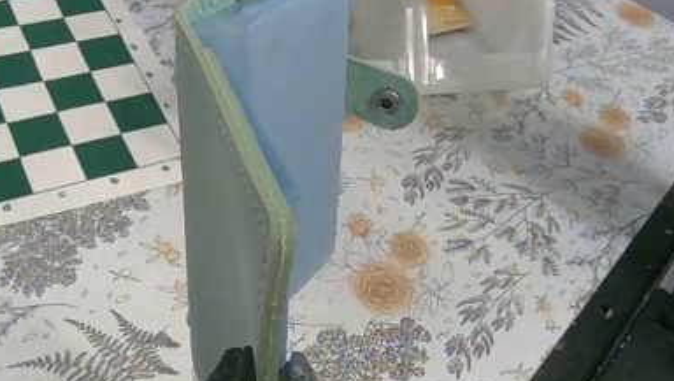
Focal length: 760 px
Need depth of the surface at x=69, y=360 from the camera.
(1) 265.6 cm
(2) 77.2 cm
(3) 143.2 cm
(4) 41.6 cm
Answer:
4
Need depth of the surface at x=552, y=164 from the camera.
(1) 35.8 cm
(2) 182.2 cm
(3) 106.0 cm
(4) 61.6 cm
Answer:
4
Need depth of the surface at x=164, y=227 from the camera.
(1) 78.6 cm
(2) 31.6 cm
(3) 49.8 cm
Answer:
3
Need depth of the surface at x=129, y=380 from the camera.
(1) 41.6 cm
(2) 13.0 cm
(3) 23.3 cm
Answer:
1
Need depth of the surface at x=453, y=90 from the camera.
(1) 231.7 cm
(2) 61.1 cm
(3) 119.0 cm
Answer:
2
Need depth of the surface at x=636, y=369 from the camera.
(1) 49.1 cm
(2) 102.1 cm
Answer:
1
